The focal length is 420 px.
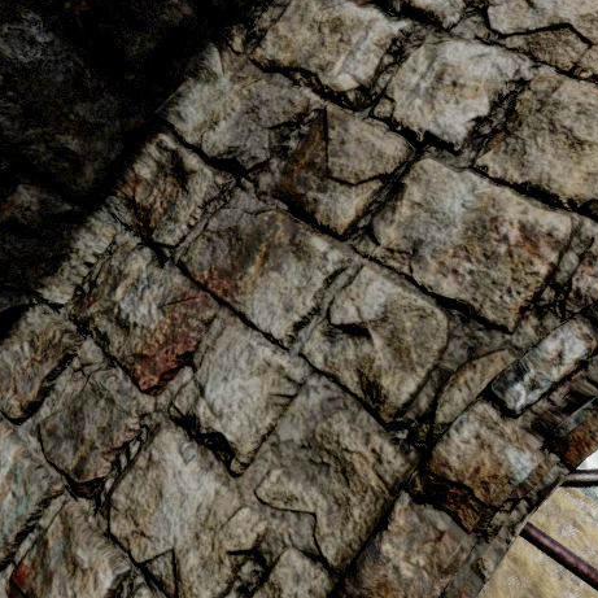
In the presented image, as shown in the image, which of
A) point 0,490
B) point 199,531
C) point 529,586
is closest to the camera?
point 199,531

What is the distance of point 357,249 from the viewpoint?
53.2 inches

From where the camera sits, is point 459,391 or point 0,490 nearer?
point 459,391

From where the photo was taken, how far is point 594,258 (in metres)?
1.12

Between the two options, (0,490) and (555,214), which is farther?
(0,490)

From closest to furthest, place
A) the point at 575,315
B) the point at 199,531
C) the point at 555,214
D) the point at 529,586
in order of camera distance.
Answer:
1. the point at 575,315
2. the point at 555,214
3. the point at 199,531
4. the point at 529,586

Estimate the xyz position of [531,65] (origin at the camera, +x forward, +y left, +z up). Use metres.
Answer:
(1.32, -0.75, 0.75)

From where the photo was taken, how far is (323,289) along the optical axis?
135 cm

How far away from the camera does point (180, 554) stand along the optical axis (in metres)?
1.29

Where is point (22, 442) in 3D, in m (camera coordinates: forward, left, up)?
(1.58, 1.01, -0.53)

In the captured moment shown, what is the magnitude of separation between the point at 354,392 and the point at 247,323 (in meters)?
0.43

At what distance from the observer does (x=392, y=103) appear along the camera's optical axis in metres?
1.44

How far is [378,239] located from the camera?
4.38 feet

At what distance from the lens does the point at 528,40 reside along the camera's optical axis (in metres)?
1.34

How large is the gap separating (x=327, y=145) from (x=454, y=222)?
0.53 metres

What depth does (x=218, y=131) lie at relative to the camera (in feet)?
5.41

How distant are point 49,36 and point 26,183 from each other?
45cm

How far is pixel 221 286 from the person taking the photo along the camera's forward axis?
1477mm

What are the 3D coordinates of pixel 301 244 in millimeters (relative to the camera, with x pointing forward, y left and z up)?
(1418, -13, 183)

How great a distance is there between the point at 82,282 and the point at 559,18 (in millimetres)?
1925

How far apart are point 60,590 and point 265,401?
0.93m

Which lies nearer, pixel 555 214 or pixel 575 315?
pixel 575 315

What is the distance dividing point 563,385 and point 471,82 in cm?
101
